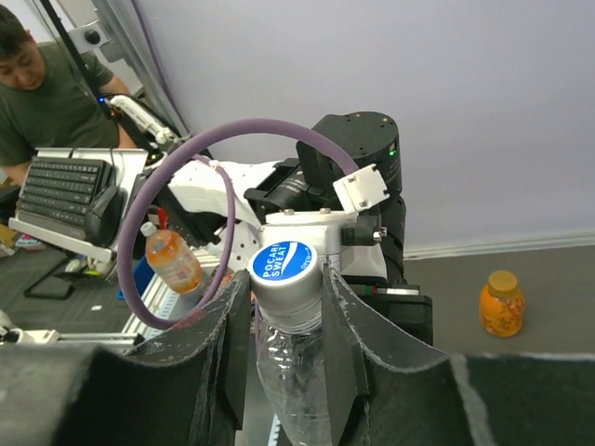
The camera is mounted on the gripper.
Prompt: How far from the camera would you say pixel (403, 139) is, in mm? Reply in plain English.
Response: Pixel (403, 139) appears at a camera distance of 678 millimetres.

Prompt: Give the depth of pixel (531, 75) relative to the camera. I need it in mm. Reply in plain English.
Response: The distance from the camera to pixel (531, 75) is 559 millimetres.

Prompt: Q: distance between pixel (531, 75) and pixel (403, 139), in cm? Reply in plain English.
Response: Pixel (403, 139) lies at a distance from pixel (531, 75) of about 21.7 centimetres.

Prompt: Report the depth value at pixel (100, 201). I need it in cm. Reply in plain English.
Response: In this image, the depth of pixel (100, 201) is roughly 58.9 centimetres.

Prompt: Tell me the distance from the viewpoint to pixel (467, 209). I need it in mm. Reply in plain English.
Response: Pixel (467, 209) sits 760 millimetres from the camera.

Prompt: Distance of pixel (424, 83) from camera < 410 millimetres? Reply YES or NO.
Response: NO

